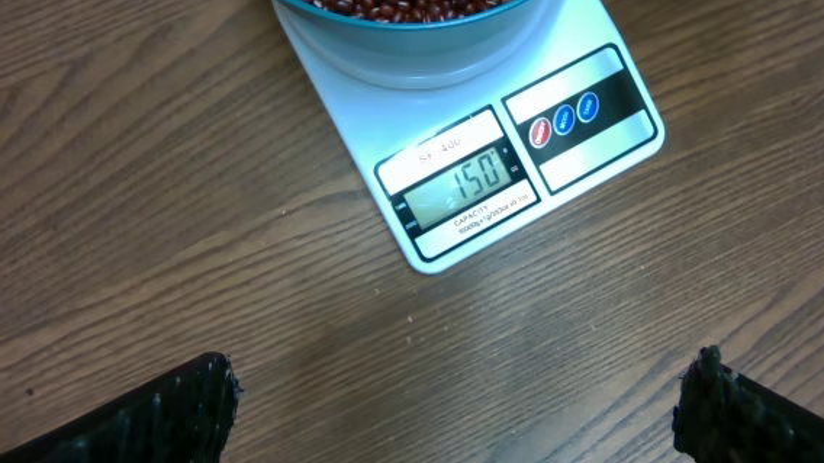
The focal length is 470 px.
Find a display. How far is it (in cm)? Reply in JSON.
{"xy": [475, 177], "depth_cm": 23.7}
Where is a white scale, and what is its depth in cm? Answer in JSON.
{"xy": [479, 150], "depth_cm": 23.7}
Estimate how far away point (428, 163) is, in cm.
23.5
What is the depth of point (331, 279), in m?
0.25
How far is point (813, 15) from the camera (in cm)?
27.4
